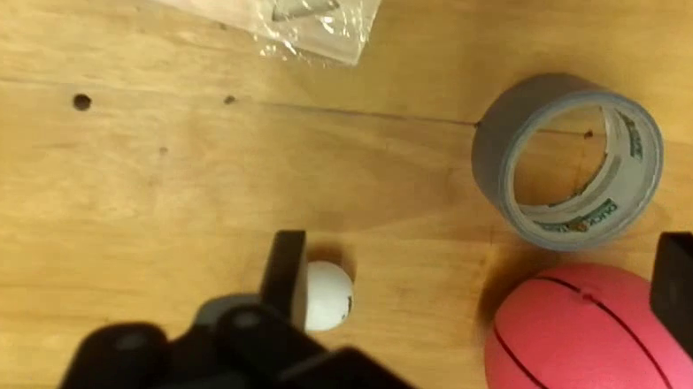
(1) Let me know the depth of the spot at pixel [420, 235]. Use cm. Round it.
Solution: 40 cm.
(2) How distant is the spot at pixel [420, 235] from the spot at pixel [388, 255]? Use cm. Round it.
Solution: 2 cm.
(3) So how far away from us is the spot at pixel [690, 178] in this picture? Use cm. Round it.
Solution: 41 cm.
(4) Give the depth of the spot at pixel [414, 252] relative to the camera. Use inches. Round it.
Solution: 16 in.
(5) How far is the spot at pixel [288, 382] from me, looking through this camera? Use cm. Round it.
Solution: 9 cm.
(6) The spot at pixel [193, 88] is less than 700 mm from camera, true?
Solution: Yep.
